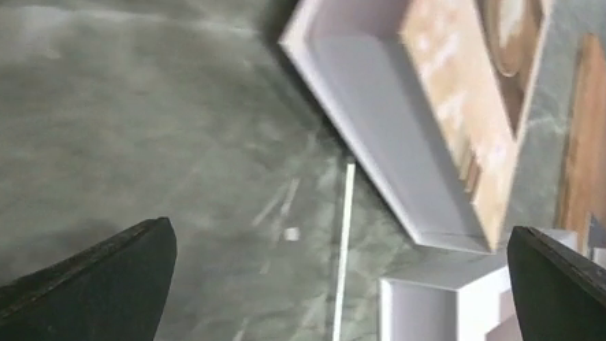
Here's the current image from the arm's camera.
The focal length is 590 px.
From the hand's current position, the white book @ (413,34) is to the right.
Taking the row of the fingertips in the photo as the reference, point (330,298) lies below it.
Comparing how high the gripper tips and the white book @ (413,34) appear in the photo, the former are lower.
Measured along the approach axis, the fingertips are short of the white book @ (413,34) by 0.067 metres.
